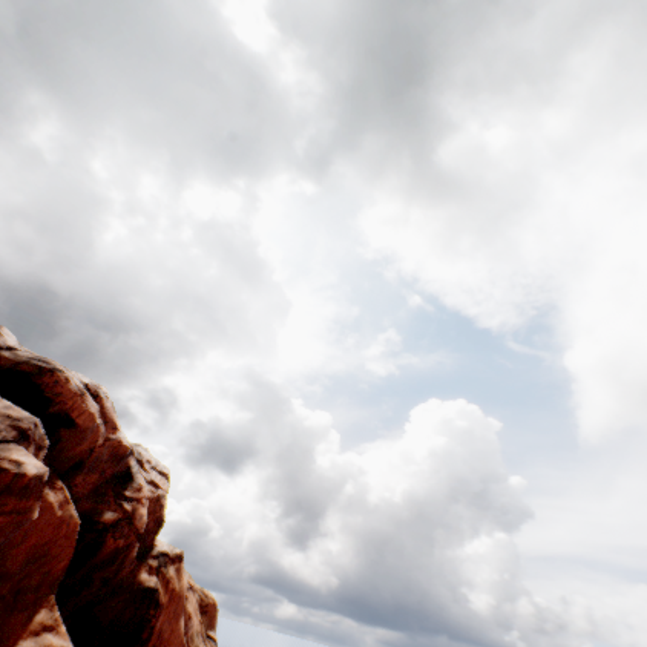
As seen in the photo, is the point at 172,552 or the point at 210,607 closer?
the point at 172,552

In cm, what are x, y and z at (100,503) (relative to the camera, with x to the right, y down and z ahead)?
(-660, 540, 1369)

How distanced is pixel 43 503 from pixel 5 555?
118cm

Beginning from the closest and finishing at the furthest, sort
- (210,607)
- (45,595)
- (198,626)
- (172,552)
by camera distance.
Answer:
(45,595) < (172,552) < (198,626) < (210,607)

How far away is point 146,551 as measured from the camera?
621 inches

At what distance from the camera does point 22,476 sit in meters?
7.60

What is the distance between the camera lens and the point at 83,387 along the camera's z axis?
12.6 m

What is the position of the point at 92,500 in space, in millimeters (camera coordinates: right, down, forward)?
(-6745, 5251, 13528)

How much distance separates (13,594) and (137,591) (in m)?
5.53

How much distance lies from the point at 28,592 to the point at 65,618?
400 centimetres

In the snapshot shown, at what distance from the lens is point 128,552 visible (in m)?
14.1

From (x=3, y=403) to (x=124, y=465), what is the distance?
7.12m

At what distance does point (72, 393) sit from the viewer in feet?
38.9

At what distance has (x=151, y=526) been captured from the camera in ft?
53.9

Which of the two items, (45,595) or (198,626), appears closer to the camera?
(45,595)

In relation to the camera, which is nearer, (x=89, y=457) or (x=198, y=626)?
(x=89, y=457)

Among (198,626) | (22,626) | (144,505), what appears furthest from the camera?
(198,626)

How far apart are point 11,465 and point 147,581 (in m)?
9.10

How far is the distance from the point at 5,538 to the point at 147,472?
1013cm

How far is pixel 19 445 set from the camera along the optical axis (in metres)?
8.35

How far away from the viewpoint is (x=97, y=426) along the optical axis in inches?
502

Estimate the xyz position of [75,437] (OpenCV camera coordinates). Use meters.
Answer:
(-6.32, 3.00, 12.00)

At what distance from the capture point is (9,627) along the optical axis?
28.8 ft
